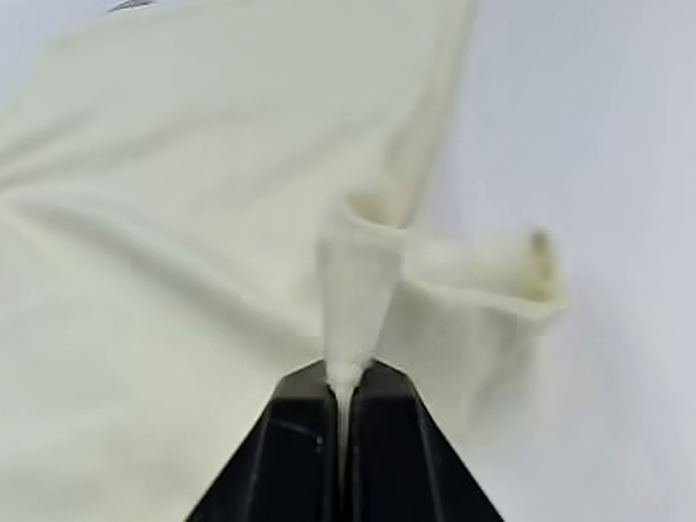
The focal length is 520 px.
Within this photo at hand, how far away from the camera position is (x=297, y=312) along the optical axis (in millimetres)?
173

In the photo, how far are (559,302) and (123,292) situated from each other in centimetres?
16.4

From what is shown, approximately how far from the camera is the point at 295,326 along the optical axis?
16.9 cm

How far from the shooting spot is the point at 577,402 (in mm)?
133

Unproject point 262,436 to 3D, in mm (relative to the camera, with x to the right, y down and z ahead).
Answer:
(-11, 23, 66)

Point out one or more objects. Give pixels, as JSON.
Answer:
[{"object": "sleeve", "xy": [497, 278]}]

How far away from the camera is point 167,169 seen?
0.264 meters

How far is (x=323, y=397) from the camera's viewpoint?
0.244 ft

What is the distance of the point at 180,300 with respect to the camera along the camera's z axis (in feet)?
0.652

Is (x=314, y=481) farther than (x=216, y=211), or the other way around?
(x=216, y=211)

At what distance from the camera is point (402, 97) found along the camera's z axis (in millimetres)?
243

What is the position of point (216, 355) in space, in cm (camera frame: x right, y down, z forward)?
(-4.5, 3.2, 17.6)

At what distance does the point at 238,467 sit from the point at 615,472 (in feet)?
0.331

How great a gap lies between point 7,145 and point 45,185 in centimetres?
7.1

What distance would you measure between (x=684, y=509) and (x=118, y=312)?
19.5 centimetres

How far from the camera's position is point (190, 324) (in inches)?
7.45

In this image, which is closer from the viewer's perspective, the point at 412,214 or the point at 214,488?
the point at 214,488

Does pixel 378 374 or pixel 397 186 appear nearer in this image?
pixel 378 374
